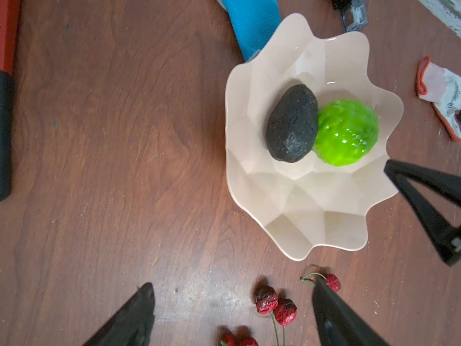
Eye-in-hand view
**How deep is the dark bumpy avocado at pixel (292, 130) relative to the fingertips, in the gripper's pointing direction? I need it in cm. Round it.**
Roughly 15 cm.

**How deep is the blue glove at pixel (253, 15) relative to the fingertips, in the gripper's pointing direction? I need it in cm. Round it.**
Roughly 24 cm.

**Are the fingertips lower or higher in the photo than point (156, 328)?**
In the photo, the fingertips appear higher than point (156, 328).

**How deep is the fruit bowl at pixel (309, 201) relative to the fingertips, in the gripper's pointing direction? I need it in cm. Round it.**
Roughly 16 cm.

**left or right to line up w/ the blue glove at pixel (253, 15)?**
The blue glove at pixel (253, 15)? right.

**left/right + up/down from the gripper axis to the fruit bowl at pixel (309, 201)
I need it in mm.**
Move the gripper 104 mm to the right and 56 mm down.

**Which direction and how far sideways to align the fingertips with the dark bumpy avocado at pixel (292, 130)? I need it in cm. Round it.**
My estimate is 7 cm to the right.

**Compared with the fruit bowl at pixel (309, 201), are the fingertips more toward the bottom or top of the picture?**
The fingertips are nearer the bottom of the picture than the fruit bowl at pixel (309, 201).

